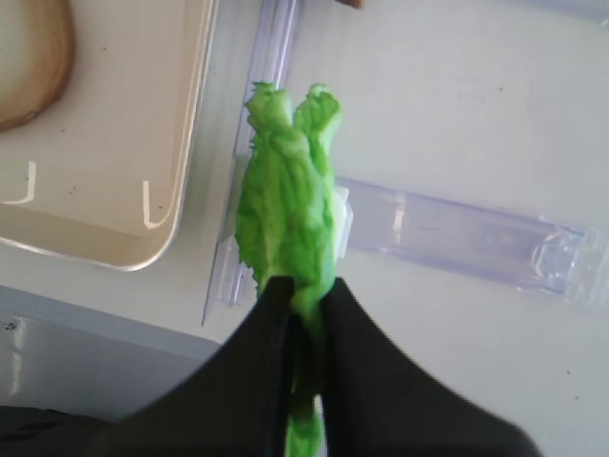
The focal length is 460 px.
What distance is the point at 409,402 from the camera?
0.214 ft

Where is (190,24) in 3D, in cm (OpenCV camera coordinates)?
(-5.4, -8.8, 21.8)

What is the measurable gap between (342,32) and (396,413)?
18.8 centimetres

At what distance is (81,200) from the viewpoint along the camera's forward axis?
240 mm

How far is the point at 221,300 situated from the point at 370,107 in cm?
12.5

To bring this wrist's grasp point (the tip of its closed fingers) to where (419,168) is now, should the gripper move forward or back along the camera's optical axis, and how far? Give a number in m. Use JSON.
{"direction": "forward", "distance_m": 0.104}

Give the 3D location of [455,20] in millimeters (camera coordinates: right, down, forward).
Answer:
(66, -86, 209)

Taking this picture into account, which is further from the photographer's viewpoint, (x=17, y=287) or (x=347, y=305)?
(x=17, y=287)

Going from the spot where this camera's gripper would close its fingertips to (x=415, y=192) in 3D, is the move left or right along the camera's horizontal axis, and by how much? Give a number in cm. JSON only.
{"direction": "right", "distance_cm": 5.2}

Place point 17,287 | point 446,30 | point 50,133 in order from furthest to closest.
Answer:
point 17,287 → point 50,133 → point 446,30

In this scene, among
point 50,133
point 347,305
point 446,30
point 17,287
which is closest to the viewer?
point 347,305

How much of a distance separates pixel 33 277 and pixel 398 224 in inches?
7.73

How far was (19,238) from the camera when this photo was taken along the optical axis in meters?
0.225

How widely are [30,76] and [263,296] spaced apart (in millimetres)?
176

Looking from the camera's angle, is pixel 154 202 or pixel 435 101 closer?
pixel 435 101

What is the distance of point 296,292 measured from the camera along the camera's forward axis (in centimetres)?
10.6

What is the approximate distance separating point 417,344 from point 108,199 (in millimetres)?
175

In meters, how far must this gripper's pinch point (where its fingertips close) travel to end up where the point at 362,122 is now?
0.130

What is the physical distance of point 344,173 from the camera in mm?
226

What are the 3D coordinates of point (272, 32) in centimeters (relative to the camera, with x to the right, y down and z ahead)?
(-1.6, -8.4, 21.7)

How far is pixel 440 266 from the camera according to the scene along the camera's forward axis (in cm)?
23.1

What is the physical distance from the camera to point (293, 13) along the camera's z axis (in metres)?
0.215

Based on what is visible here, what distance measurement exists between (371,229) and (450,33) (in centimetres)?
9.7

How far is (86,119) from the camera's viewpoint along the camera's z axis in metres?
0.231

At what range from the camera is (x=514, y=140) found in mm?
217

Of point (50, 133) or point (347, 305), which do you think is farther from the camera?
point (50, 133)

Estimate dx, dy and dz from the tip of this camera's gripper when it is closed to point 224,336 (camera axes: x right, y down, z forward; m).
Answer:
(-0.045, 0.033, 0.131)
